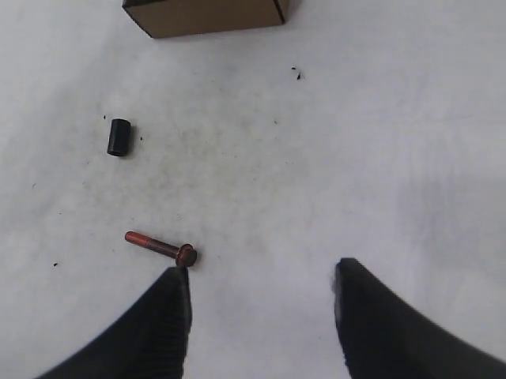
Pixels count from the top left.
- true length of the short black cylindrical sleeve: 36 mm
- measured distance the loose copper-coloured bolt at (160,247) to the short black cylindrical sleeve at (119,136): 120 mm
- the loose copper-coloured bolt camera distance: 337 mm
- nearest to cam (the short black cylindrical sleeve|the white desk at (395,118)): The white desk
